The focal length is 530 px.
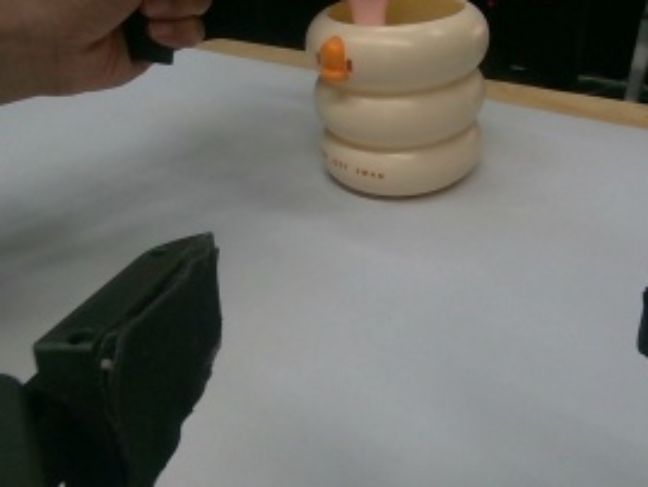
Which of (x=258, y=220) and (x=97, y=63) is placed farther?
(x=258, y=220)

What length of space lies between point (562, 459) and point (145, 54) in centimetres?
26.2

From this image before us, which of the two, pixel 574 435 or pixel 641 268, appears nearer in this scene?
pixel 574 435

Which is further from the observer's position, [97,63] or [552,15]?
[552,15]

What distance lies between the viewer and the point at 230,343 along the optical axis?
0.23m

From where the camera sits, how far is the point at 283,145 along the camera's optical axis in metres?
0.39

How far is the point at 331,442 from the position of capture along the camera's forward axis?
0.19 metres

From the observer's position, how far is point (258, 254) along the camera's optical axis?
0.28m

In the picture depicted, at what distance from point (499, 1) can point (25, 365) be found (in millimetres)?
1847

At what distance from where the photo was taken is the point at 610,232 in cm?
26.1

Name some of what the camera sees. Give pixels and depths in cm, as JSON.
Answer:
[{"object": "cup", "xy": [398, 104], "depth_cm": 27.4}]

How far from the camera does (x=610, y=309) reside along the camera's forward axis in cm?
21.8

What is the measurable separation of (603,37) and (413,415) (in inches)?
66.51

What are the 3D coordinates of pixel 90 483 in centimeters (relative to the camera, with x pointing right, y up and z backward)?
(-2.9, -3.0, -7.0)

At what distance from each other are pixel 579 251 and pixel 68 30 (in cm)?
25.9

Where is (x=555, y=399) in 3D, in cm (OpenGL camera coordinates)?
(8.6, -5.8, -18.7)

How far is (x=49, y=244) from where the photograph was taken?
1.034 feet

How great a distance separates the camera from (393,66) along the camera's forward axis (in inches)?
10.25
